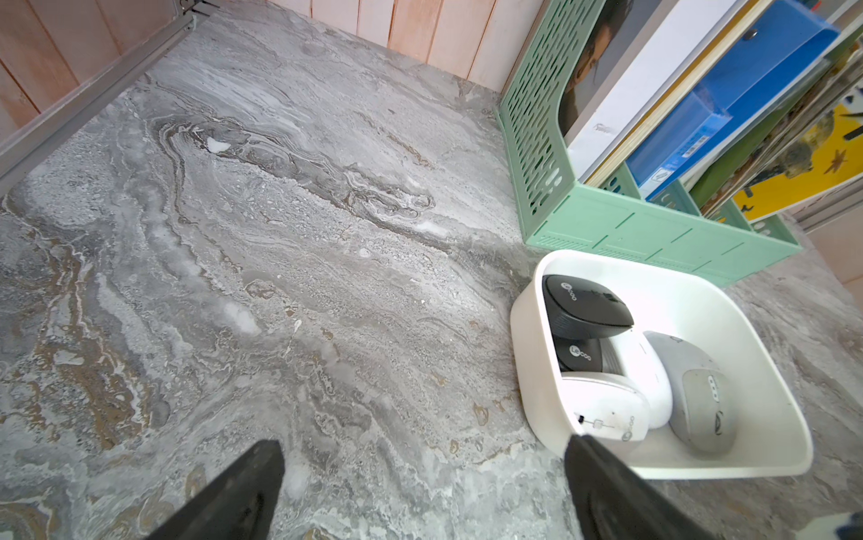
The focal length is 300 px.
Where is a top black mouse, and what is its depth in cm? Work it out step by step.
Position in the image: (589, 313)
Opposite edges: (588, 280), (588, 339)
Apparent span = 339 - 280 = 59 px
True span ~ 5.0 cm
Depth = focal length * true span / apparent span = 300 * 5.0 / 59 = 25.4 cm
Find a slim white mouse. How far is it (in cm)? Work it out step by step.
Position in the image: (702, 392)
Opposite edges: (672, 395), (727, 380)
Apparent span = sqrt((727 - 672)**2 + (395 - 380)**2) = 57 px
True span ~ 5.0 cm
Depth = focal length * true span / apparent span = 300 * 5.0 / 57 = 26.3 cm
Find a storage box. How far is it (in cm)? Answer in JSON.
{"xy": [675, 302], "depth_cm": 32.0}
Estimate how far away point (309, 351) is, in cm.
22.8
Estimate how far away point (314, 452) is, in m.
0.198
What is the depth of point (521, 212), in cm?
36.3
